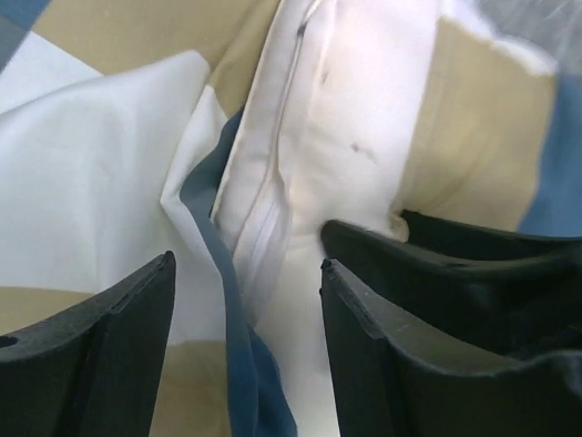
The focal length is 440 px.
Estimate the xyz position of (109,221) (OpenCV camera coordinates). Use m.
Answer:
(-0.088, 0.001, 0.204)

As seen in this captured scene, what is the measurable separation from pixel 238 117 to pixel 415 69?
9.0 centimetres

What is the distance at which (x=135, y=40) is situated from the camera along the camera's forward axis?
0.721ft

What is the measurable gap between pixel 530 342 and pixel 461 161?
0.118 m

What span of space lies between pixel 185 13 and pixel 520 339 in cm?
21.6

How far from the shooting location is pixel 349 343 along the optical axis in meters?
0.105

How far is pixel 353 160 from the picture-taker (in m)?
0.198

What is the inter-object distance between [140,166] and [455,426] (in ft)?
0.598

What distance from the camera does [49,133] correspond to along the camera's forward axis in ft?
0.615

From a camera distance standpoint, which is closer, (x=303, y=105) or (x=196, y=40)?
(x=303, y=105)

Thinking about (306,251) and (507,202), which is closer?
(306,251)

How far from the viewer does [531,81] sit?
23.7 centimetres

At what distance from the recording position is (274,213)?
0.644 ft

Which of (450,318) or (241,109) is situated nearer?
(450,318)

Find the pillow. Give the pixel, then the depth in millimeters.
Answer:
(356,113), 196 millimeters

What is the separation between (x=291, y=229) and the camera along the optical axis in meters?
0.195

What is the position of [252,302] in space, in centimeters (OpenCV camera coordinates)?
(-1.8, 3.8, 19.7)

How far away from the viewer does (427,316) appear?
154 mm
